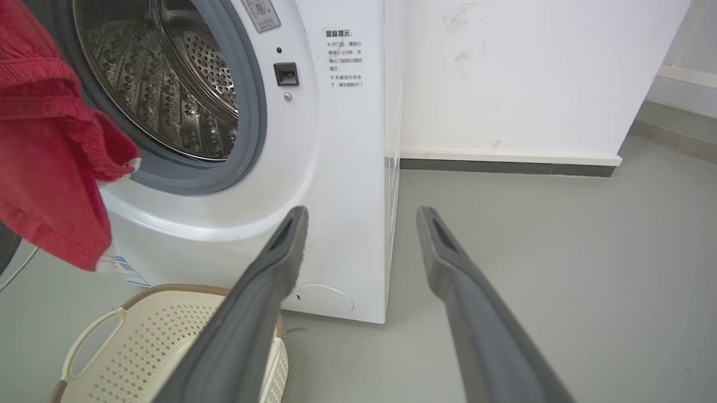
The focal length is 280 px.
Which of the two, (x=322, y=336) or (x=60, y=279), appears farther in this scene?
(x=60, y=279)

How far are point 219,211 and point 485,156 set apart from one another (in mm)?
800

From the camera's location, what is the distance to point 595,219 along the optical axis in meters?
0.727

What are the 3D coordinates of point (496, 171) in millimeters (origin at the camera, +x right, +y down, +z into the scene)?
(471, -94, 927)

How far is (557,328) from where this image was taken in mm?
524

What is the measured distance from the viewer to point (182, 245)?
0.477 m

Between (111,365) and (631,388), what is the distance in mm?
868

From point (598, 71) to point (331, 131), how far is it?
809 millimetres

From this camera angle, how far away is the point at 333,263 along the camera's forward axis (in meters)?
0.435

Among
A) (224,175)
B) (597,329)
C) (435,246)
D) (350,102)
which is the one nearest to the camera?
(435,246)

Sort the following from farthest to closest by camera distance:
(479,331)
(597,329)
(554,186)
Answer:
1. (554,186)
2. (597,329)
3. (479,331)

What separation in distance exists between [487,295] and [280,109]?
0.291m

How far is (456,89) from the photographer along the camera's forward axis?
801 mm

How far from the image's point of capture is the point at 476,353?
2.42 inches

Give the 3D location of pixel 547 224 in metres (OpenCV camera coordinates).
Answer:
(0.517, 0.068, 0.735)

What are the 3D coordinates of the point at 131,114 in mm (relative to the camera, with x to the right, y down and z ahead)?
(-394, -148, 467)

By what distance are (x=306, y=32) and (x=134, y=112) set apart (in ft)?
1.408

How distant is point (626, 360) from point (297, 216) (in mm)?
684

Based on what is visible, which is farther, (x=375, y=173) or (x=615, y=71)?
(x=615, y=71)

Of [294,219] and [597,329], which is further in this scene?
[597,329]

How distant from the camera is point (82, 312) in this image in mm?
622

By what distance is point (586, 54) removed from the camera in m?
0.669

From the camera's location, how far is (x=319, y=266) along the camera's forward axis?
1.461 feet
